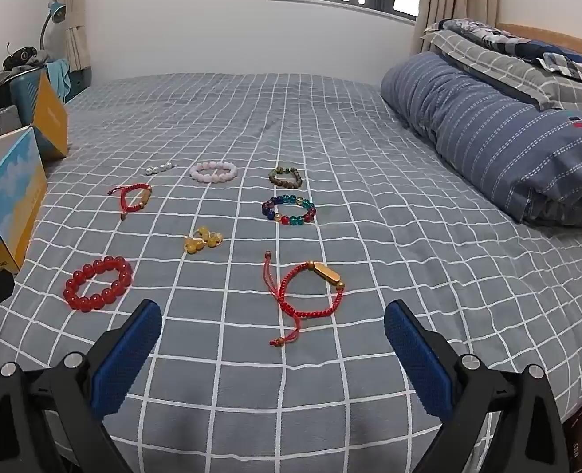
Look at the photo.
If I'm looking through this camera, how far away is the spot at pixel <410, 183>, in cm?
~45.3 cm.
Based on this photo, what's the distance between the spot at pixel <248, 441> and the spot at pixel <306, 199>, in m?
~0.298 m.
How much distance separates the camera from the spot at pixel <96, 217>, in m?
~0.299 m.
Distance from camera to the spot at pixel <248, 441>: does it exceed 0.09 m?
Yep.
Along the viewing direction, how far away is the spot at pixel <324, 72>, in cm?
~109.5 cm.
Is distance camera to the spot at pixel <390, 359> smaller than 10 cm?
Nope.
